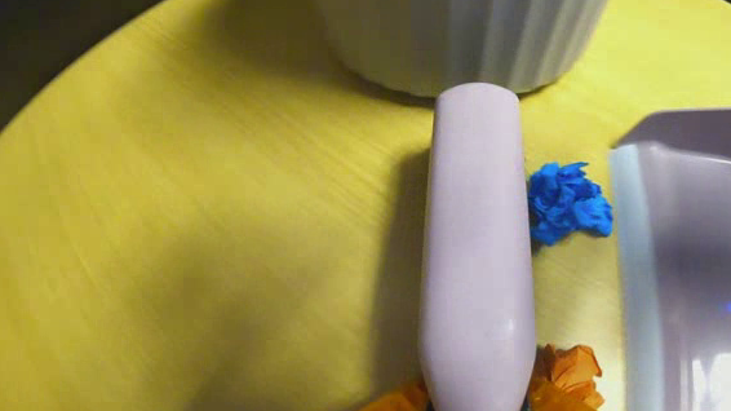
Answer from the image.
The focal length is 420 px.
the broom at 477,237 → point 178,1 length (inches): 15.8
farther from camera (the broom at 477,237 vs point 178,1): point 178,1
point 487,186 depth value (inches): 5.1
